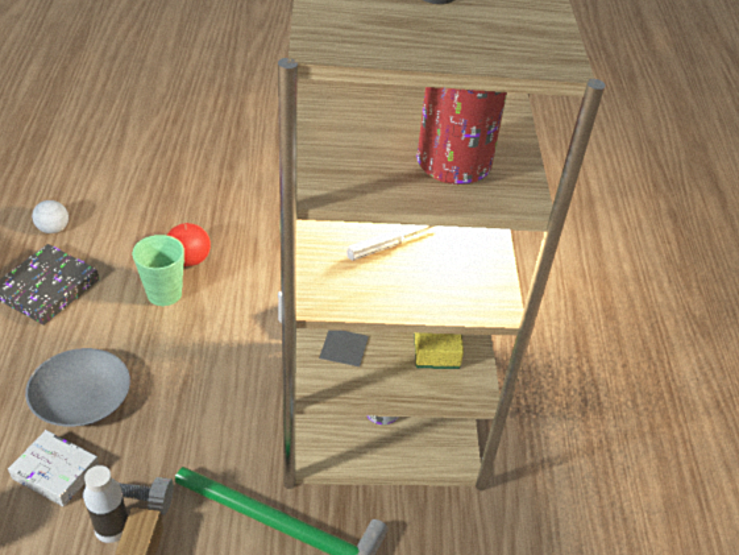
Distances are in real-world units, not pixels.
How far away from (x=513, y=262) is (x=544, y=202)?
184 millimetres

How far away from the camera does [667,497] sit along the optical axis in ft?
4.232

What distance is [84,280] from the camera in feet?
4.898

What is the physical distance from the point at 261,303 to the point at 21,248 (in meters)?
0.422

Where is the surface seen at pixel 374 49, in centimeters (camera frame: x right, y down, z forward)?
(0.5, -20.5, 81.7)

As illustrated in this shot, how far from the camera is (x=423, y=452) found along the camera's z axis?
1305 millimetres

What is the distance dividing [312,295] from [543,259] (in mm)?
276

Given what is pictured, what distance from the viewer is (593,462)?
1.327 meters

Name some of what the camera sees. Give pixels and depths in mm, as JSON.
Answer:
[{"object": "box", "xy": [45, 284], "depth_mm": 1479}, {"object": "bolt", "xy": [152, 495], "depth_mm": 1200}]

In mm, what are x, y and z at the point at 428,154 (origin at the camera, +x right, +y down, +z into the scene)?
(62, -127, 938)

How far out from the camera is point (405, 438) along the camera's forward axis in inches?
52.01

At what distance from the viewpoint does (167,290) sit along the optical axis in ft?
4.811

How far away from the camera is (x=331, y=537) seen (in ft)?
3.907

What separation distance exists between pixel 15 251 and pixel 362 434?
0.691 m

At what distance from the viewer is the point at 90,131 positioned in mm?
1806
